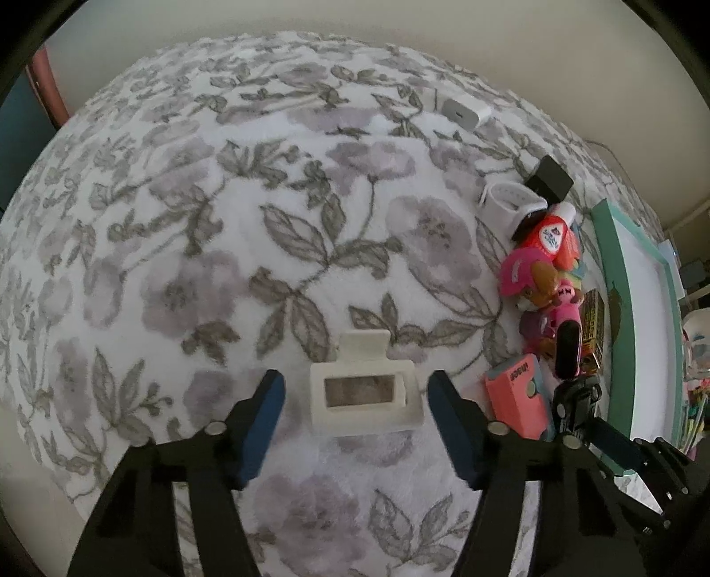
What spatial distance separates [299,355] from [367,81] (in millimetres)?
296

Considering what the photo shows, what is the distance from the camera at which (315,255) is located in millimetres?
159

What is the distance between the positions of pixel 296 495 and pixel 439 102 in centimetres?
36.6

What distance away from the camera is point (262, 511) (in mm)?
112

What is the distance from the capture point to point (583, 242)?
7.92 inches

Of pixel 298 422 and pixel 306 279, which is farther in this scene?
pixel 306 279

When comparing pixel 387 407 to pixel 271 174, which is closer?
pixel 387 407

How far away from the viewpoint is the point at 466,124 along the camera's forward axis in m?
0.214

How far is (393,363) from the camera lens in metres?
0.127

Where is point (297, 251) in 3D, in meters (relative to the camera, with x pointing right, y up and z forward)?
(-0.033, 0.032, 0.159)

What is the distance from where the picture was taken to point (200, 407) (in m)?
0.125

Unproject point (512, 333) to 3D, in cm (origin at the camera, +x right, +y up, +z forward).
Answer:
(10.7, -1.9, 16.1)

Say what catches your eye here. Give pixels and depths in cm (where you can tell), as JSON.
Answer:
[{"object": "white plastic clip holder", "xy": [364, 397], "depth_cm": 13.9}, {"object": "white watch band", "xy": [510, 198]}]

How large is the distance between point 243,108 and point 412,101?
0.172 m

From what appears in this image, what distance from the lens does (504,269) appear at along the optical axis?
151mm

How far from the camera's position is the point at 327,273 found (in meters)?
0.157

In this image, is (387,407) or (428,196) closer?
(387,407)

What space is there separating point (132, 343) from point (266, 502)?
0.125m
